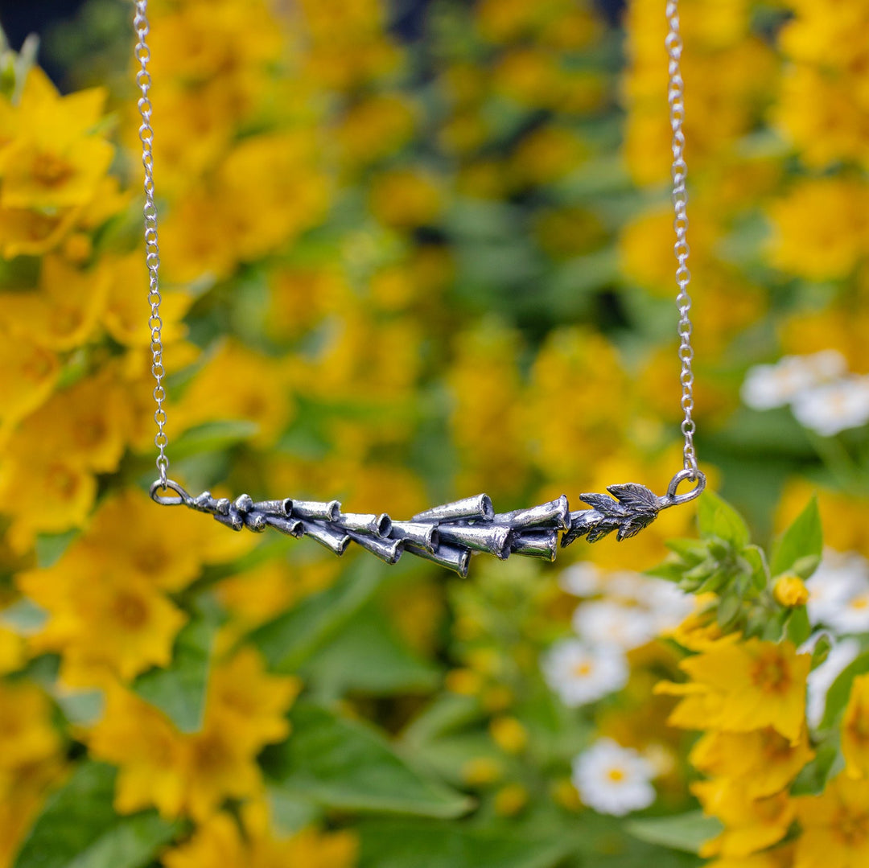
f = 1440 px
(1) What length does the pendant located at (446, 521) have? [centimetres] Round it. Return JSON.
Solution: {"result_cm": 7}
(2) How long is the white flower located at (790, 378) in reality? [centimetres] Round it. Return JSON.
Solution: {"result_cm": 2}
(3) Determine whether the yellow flower located at (194, 753) is narrower than 1.4 cm. Return JSON.
Solution: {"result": false}
(4) Compute the depth of the pendant located at (446, 521) in camera coordinates. [centimetres] Round it. Return JSON.
Solution: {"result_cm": 18}
